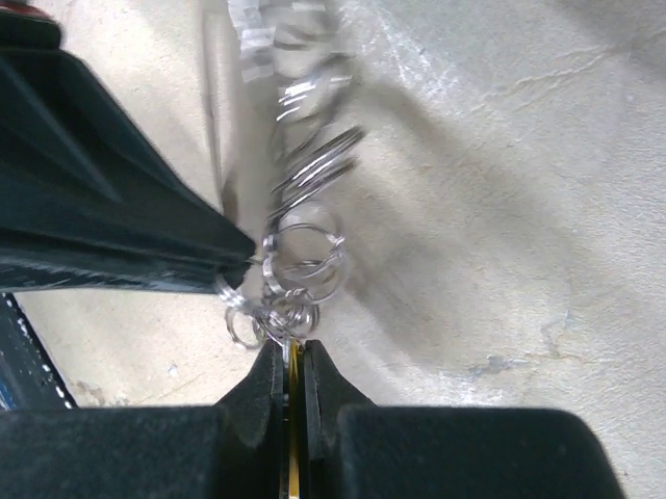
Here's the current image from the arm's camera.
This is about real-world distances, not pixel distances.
1. How far from the spot at (444, 188) is the spot at (441, 64)?
about 4.3 cm
2. How far from the spot at (640, 316) is the spot at (663, 33)?
about 8.1 cm
3. How far from the spot at (52, 30) is the spot at (482, 286)?
about 15.6 cm
4. Order the spot at (58, 439) and the spot at (663, 33) by distance to the camera: which is closest?
the spot at (58, 439)
5. Can you tell me which is farther away, the spot at (52, 30) or the spot at (441, 64)?
the spot at (441, 64)
6. Please report the distance between the lens and the spot at (444, 188).
about 16.4 cm
7. what depth is the spot at (640, 316) at
about 14.2 cm
